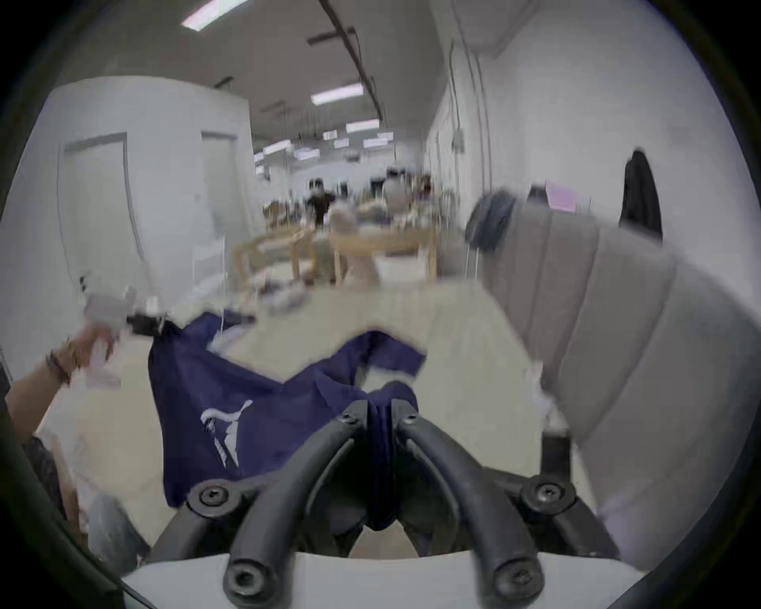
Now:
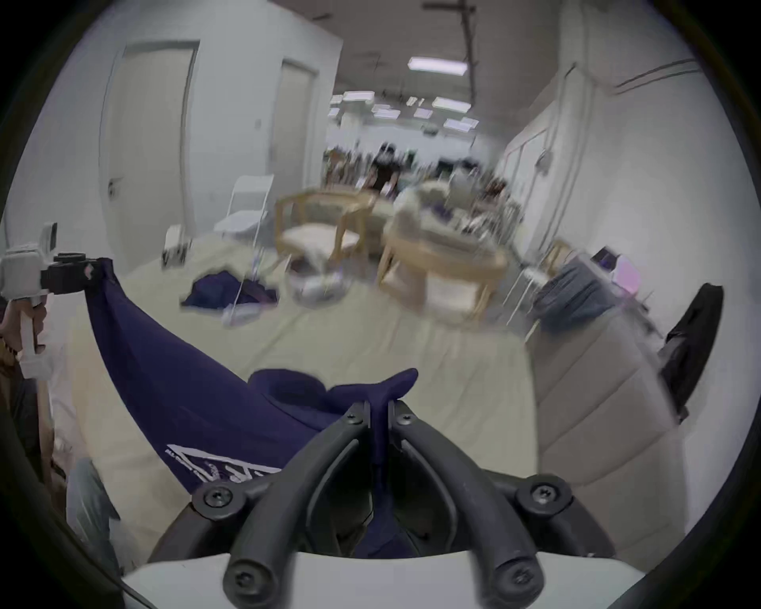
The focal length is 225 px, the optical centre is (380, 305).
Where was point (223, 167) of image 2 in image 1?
[178, 243]
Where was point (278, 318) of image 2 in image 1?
[260, 330]
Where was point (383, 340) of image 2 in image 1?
[352, 317]
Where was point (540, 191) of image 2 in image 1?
[464, 168]
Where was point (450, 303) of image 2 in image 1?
[404, 278]
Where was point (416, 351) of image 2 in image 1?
[383, 314]
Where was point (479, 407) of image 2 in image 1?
[452, 333]
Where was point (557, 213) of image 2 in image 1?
[486, 181]
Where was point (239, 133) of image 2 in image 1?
[183, 208]
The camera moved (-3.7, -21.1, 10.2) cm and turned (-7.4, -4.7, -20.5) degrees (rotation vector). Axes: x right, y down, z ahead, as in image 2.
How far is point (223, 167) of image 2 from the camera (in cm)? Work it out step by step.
Match in image 1: (178, 243)
Lens distortion: too large to triangulate
Estimated depth ≈ 181.4 cm
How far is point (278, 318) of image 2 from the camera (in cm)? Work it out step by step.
Match in image 1: (260, 330)
Lens distortion: too large to triangulate
Estimated depth ≈ 74.4 cm
